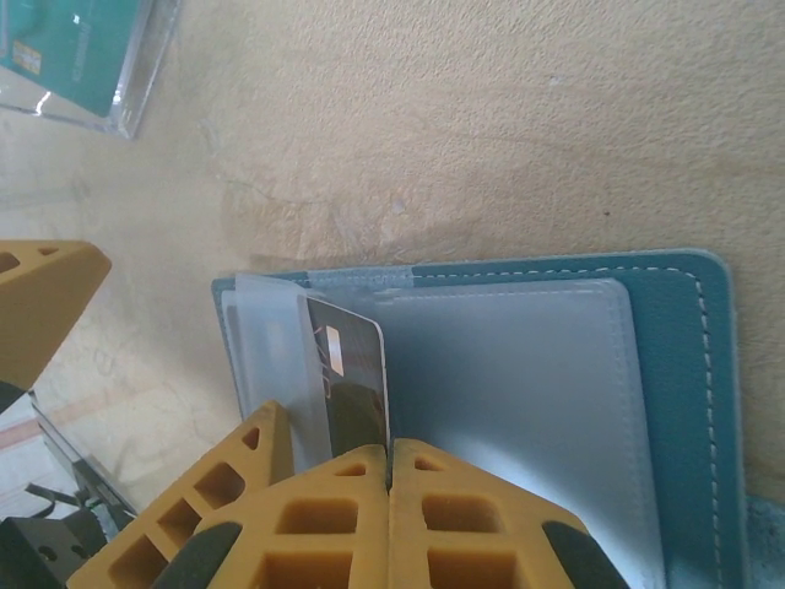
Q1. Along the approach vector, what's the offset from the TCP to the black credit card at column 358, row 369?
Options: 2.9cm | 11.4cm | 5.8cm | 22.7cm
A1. 2.9cm

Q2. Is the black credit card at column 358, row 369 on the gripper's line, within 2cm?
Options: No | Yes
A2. Yes

